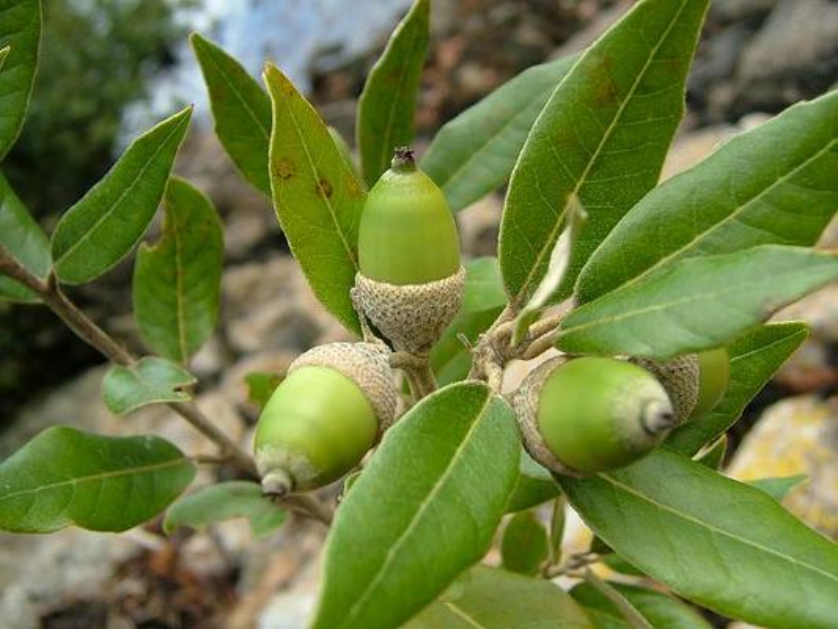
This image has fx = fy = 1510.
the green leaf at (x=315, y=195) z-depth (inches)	7.6
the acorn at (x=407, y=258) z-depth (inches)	7.1
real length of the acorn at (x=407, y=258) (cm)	2.5
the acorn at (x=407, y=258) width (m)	0.012
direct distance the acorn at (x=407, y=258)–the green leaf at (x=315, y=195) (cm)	2.0
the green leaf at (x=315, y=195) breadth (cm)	1.2
